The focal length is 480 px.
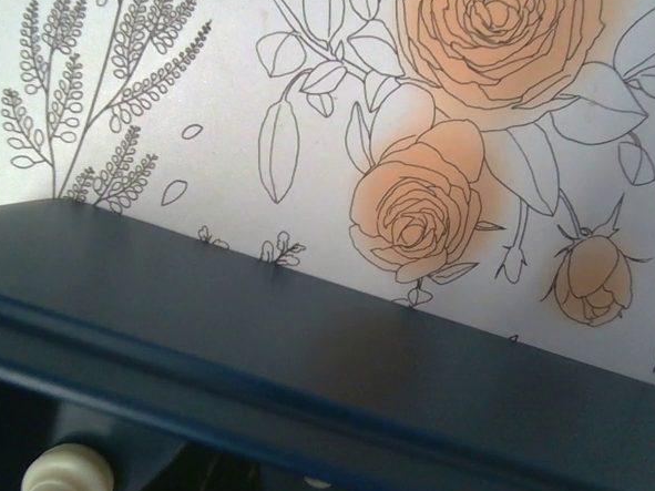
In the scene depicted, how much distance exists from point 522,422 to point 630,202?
60mm

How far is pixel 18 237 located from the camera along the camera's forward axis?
68 millimetres

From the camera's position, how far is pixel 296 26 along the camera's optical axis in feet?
0.303

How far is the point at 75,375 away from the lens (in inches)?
1.74

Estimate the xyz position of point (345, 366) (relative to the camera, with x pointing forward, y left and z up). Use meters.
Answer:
(0.061, -0.002, -0.015)

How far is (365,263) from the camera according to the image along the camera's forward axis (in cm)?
10.1

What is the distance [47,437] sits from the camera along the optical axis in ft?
0.349

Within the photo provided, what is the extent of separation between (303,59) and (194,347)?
0.064 m

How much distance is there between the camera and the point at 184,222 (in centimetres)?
9.9

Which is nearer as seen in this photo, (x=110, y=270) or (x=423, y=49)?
(x=110, y=270)

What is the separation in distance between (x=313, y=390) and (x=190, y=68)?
0.234 feet

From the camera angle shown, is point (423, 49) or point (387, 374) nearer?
point (387, 374)

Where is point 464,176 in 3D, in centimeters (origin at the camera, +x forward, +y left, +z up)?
(9.7, -2.8, 1.4)

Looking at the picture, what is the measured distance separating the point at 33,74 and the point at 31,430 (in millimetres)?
79

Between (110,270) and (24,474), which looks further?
(24,474)

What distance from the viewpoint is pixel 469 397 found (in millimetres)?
64

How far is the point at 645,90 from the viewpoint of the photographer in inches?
3.71

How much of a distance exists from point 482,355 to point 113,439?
8.3 cm

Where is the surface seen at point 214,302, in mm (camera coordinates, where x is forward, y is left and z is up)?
(67, 16, -8)

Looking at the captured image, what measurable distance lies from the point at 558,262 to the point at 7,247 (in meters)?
0.099

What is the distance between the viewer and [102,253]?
72 mm
